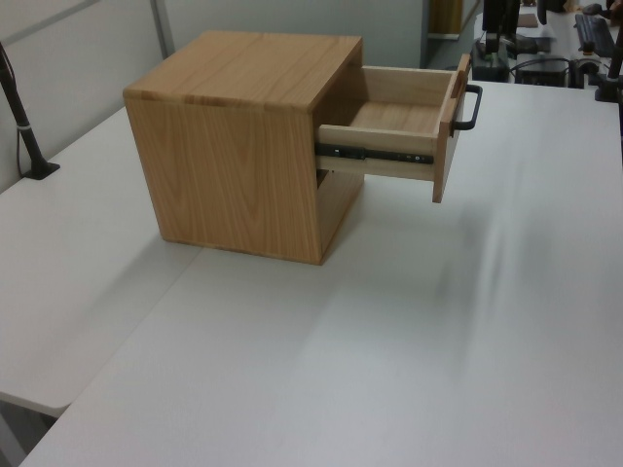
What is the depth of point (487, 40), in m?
1.01
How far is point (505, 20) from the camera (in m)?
1.07
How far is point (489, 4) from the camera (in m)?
0.96
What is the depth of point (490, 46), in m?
1.02
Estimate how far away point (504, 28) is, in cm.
108.4
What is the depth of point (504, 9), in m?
0.99
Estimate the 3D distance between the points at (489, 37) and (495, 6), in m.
0.06
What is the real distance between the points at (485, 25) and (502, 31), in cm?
12.9
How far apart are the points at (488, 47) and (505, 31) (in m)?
0.10
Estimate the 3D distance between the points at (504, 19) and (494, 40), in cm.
10.0
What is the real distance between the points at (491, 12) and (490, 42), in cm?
5.7
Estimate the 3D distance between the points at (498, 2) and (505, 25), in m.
0.14
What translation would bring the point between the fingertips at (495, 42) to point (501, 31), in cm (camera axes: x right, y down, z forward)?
1.9, -2.8, 2.8
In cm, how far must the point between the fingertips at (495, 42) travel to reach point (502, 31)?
4.4
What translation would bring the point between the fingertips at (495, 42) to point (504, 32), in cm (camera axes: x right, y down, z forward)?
2.4, -2.6, 2.6
